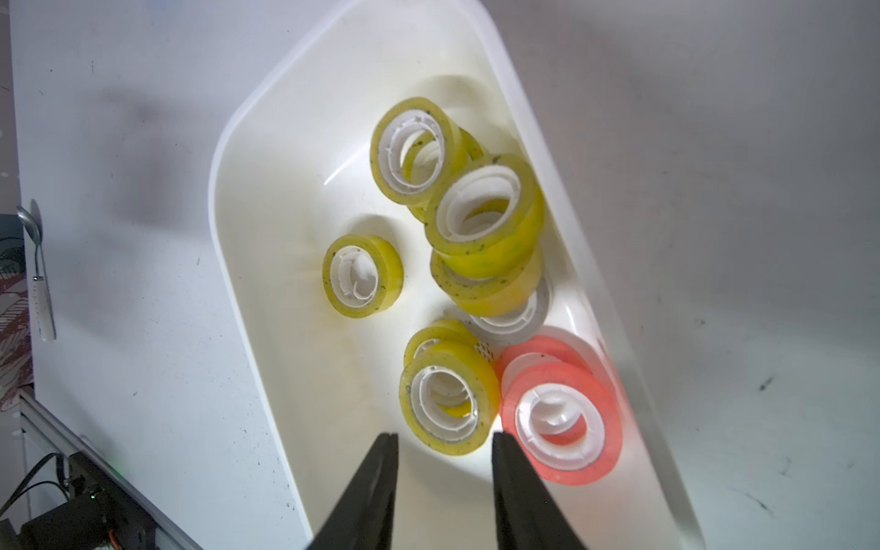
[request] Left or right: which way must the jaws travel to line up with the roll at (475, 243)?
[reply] It's right for the roll at (475, 243).
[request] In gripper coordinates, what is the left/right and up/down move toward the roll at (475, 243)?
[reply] You'd move 0.5in to the right and 1.7in up.
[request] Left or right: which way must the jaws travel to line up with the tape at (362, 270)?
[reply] It's left for the tape at (362, 270).
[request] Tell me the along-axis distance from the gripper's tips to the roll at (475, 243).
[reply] Still 1.9in.
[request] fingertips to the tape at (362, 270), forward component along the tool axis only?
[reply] Approx. 4.7in.
